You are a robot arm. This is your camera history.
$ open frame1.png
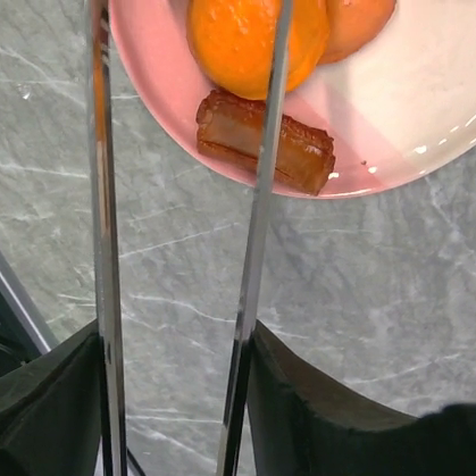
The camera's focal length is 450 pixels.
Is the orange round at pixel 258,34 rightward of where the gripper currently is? Yes
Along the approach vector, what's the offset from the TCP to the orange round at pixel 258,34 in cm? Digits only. 10.6
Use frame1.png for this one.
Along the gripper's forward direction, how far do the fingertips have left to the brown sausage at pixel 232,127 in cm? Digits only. 11.7
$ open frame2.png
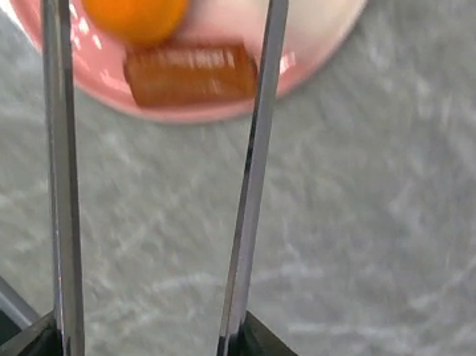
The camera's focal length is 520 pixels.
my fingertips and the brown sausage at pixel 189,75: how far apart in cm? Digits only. 18.2
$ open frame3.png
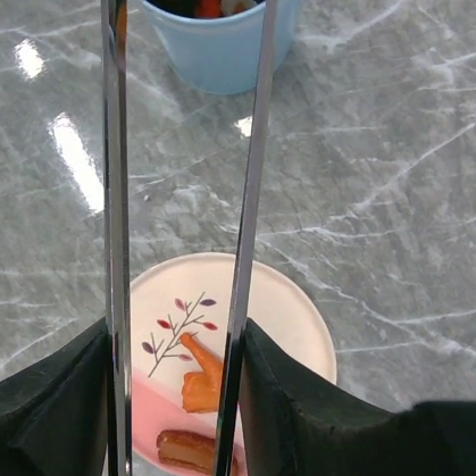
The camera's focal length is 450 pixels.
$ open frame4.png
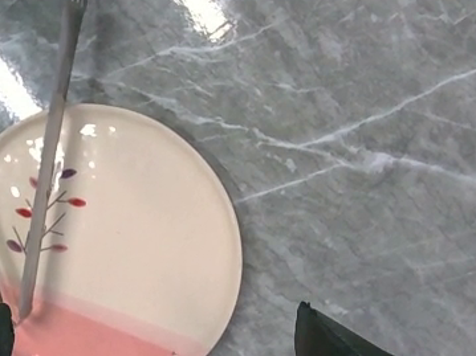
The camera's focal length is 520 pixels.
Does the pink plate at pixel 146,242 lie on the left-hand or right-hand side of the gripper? left
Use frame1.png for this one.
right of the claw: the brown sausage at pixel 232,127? Yes
